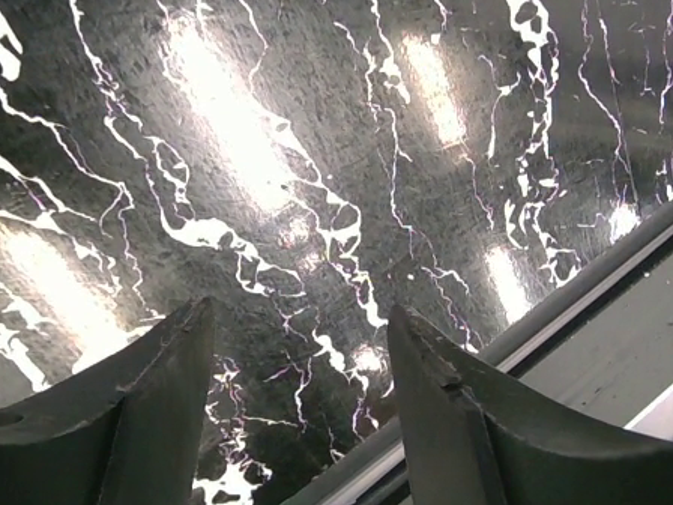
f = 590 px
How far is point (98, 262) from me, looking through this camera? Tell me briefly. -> About 263 millimetres from the camera.
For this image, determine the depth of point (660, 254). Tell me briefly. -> Estimated at 451 millimetres.
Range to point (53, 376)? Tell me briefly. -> Estimated at 269 millimetres.
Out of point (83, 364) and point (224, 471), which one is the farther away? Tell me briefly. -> point (224, 471)
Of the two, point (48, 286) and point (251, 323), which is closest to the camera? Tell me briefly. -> Closer: point (48, 286)
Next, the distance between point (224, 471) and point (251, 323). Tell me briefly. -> Straight line: 90 millimetres.
